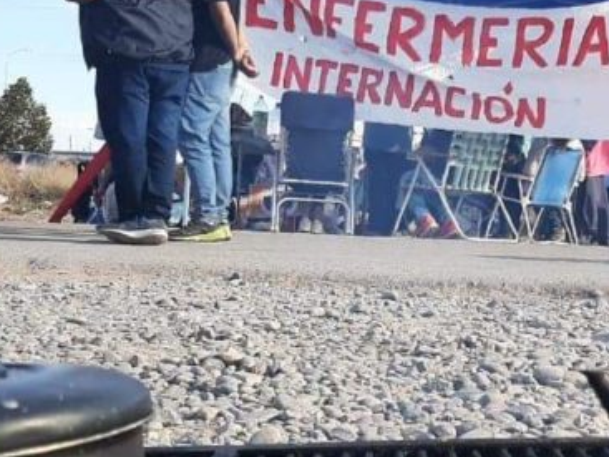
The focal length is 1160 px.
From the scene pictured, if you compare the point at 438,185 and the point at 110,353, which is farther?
the point at 438,185

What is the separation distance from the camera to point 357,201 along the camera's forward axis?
10.2 metres

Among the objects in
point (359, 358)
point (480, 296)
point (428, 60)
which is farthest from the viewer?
point (428, 60)

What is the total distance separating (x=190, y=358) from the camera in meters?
3.34

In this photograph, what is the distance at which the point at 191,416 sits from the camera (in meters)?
2.71

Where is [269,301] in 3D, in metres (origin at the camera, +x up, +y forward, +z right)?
(-0.27, 4.37, -0.12)

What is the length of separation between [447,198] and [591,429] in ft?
24.5

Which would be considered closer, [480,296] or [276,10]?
[480,296]

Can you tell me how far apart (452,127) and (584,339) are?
218 inches

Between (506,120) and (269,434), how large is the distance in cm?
672

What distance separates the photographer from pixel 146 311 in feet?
13.5

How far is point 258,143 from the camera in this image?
10089mm

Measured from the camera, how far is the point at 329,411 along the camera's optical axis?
8.96 feet

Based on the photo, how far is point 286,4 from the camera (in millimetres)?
9067

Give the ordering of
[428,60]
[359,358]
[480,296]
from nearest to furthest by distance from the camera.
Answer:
[359,358] < [480,296] < [428,60]

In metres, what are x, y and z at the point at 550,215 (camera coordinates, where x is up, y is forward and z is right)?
(0.13, 10.65, 2.28)

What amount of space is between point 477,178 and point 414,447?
815cm

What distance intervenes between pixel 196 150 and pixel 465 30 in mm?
3310

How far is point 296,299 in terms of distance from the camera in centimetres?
444

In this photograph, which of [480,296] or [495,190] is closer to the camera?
[480,296]

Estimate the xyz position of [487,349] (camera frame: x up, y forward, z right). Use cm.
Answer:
(-36, 343, 54)

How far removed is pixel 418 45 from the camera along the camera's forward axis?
354 inches

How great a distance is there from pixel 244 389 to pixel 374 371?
0.40 metres
